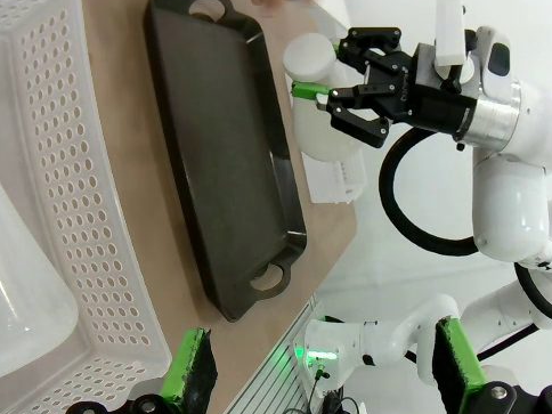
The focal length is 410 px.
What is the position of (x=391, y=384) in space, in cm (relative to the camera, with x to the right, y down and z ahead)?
(59.4, 93.4, 196.6)

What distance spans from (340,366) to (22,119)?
985 millimetres

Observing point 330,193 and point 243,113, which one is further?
point 330,193

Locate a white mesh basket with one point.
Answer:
(82, 104)

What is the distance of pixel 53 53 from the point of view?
0.25 meters

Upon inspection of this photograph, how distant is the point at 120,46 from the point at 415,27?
138.0cm

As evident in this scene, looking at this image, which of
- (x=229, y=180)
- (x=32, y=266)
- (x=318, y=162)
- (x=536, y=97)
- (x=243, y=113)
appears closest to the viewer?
(x=32, y=266)

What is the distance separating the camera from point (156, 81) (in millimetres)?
416

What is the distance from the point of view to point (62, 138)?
26.1 cm

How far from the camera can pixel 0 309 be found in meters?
0.17

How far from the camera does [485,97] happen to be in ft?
1.11

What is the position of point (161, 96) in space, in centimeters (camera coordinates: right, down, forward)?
(-12.3, -11.7, 41.8)

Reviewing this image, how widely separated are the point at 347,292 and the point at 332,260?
1128mm

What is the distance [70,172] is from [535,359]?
2280 mm

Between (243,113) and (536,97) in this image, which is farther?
(243,113)

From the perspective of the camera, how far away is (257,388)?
0.84 metres

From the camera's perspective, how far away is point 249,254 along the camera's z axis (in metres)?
0.56

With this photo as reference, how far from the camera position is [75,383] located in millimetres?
268
